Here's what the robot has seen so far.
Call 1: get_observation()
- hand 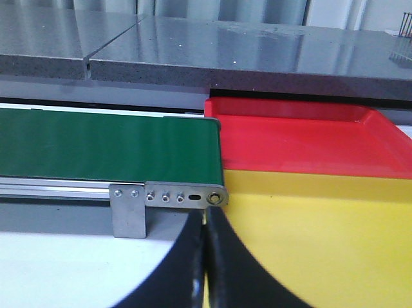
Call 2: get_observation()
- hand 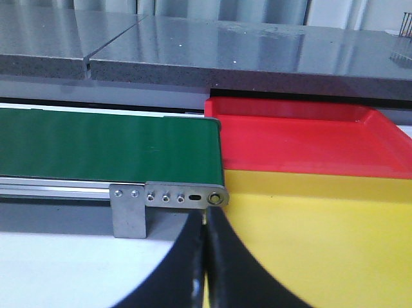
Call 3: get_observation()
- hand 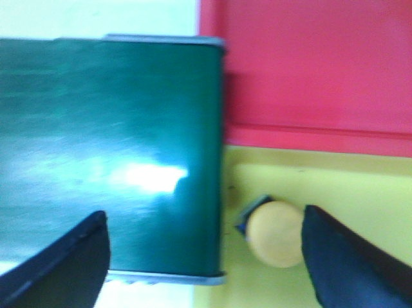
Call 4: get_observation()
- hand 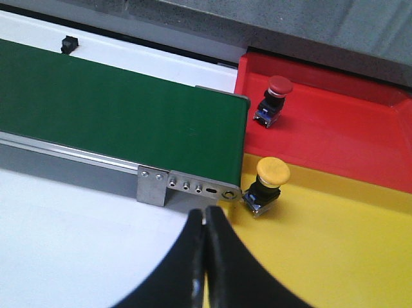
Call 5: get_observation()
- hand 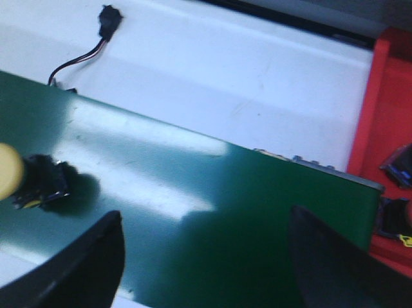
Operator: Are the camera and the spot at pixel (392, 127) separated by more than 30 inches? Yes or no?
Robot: No.
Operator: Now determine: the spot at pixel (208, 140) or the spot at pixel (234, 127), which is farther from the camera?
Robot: The spot at pixel (234, 127).
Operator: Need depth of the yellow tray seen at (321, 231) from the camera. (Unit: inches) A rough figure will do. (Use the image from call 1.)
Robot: 14 inches.
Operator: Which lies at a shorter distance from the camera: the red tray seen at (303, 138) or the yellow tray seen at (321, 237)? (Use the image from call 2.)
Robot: The yellow tray.
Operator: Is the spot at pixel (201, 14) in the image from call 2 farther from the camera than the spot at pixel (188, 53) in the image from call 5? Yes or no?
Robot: Yes.
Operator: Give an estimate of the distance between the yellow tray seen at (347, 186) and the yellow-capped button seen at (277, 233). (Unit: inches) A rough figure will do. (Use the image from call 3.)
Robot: 4 inches.
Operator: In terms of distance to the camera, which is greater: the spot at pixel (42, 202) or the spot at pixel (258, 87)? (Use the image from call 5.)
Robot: The spot at pixel (258, 87).
